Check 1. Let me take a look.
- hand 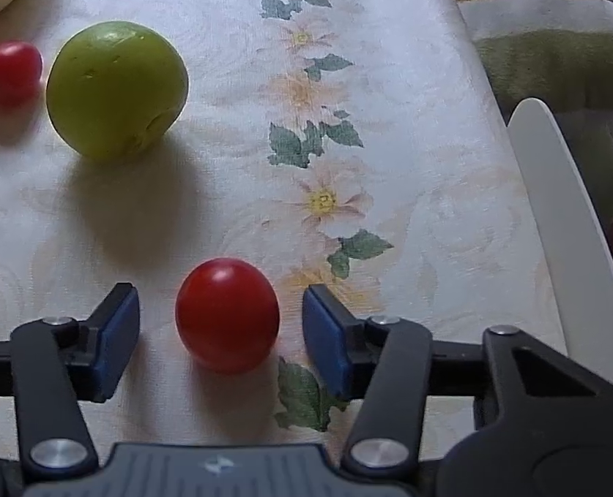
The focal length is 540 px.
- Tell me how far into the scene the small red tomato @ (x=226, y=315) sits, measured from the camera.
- 0.128 m
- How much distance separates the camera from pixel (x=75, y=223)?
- 0.182 m
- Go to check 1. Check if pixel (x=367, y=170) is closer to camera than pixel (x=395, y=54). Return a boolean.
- true
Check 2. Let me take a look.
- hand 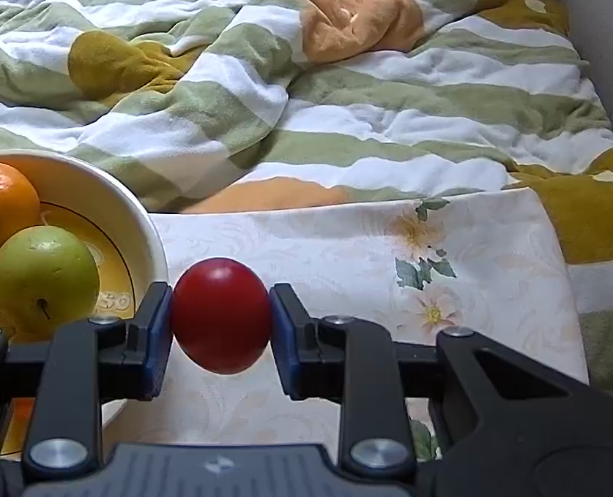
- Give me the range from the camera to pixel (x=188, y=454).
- 0.061 m
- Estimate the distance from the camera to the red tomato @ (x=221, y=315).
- 0.126 m
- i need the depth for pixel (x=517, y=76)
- 0.721 m
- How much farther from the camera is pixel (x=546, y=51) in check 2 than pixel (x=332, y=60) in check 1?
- 0.523 m
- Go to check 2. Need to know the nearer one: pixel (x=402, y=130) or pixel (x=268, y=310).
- pixel (x=268, y=310)
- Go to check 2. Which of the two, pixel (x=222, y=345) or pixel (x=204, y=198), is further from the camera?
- pixel (x=204, y=198)
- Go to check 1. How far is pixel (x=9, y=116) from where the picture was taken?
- 0.207 m
